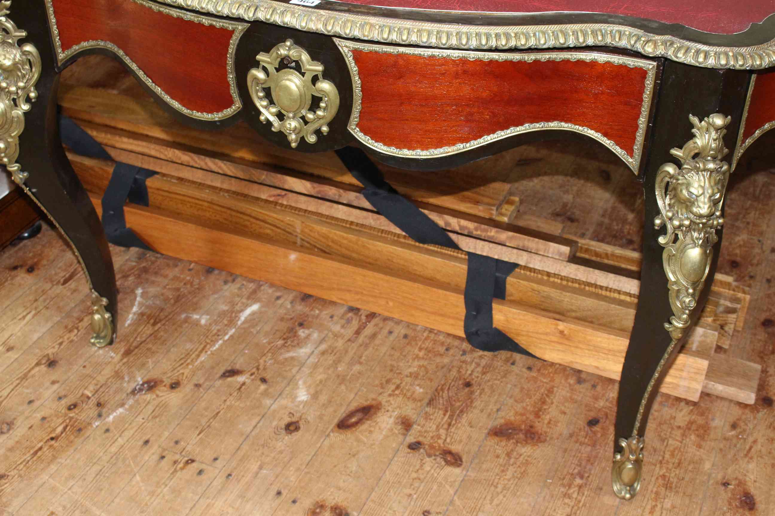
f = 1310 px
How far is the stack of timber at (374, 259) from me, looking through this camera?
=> 2.22 m
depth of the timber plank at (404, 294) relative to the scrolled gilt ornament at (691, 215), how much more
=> 0.59 m
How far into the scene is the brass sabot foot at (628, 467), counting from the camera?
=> 1.89 m
